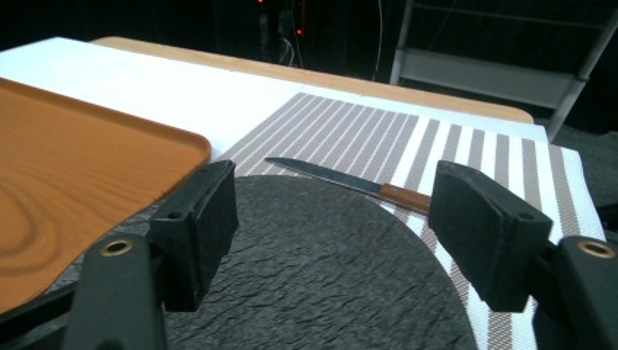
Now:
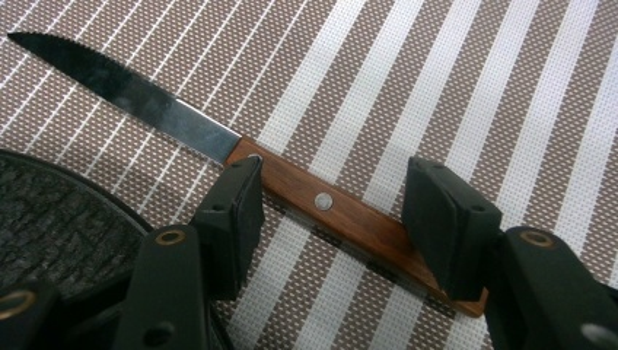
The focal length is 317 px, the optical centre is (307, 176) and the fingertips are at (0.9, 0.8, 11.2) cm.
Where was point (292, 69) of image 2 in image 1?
[397, 162]
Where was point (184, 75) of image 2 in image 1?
[348, 167]
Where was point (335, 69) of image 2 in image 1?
[417, 160]
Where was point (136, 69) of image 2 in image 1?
[325, 166]
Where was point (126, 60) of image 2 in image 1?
[319, 163]
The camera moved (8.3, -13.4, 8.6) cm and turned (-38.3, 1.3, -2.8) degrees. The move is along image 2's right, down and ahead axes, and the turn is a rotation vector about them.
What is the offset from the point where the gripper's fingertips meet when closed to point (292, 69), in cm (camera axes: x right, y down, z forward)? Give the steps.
Same point in image 1: (397, 162)
Lens distortion: small
Corrected for the turn = (397, 162) rotated by (38.3, -1.3, 2.8) degrees = (423, -90)
Disparity in y = -90 - 69 = -159 px
Pixels from centre = -90 - 176 = -266 px
Depth = (focal length · move down - pixels from centre · move ahead) / disparity = (317 · (-13.4) - (-266) · 8.6) / (-159) = (-4247.8 - (-2287.6)) / (-159) = -1960.2 / (-159) = 12.3 cm
Right of the camera = (x - centre x) · depth / focal length = (292 - 307) · 12.3 / 317 = -0.6 cm
Down from the camera = (y - centre y) · depth / focal length = (69 - 176) · 12.3 / 317 = -4.2 cm
From the fingertips = (right, down, depth) - fingertips = (-0.6, -4.2, 12.3) - (0.9, 0.8, 11.2) = (-1.5, -5.0, 1.1) cm
Is that point where the fingertips would close? no
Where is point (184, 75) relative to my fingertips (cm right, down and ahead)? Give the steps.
Same point in image 1: (348, 167)
Lens distortion: small
Corrected for the turn = (348, 167) rotated by (38.3, -1.3, 2.8) degrees = (358, -86)
Disparity in x = 358 - 184 = 174 px
Pixels from centre = 358 - 307 = 51 px
Depth = (focal length · move right - pixels from centre · move ahead) / disparity = (317 · 8.3 - 51 · 8.6) / 174 = (2631.1 - 438.6) / 174 = 2192.5 / 174 = 12.6 cm
Right of the camera = (x - centre x) · depth / focal length = (184 - 307) · 12.6 / 317 = -4.9 cm
Down from the camera = (y - centre y) · depth / focal length = (75 - 176) · 12.6 / 317 = -4.0 cm
From the fingertips = (right, down, depth) - fingertips = (-4.9, -4.0, 12.6) - (0.9, 0.8, 11.2) = (-5.8, -4.8, 1.4) cm
Is that point where the fingertips would close? no
